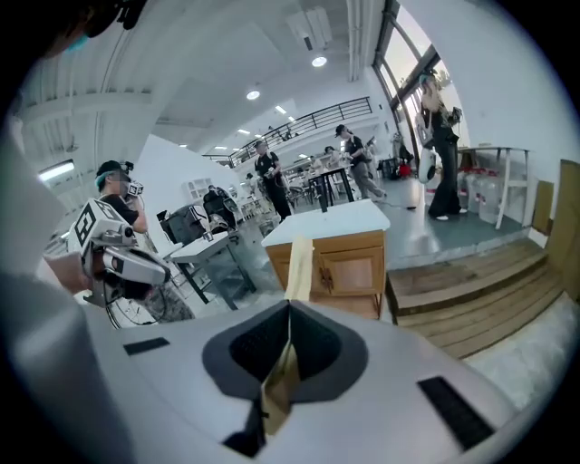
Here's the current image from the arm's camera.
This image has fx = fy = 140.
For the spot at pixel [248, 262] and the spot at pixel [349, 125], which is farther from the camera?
spot at pixel [349, 125]

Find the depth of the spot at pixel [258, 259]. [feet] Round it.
5

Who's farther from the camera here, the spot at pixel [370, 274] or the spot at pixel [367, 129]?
spot at pixel [367, 129]

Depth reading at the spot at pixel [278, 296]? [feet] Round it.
4

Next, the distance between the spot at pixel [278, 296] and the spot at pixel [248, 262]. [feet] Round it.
2

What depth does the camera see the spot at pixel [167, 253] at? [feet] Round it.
6

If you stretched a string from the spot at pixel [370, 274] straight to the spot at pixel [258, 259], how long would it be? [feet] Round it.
4

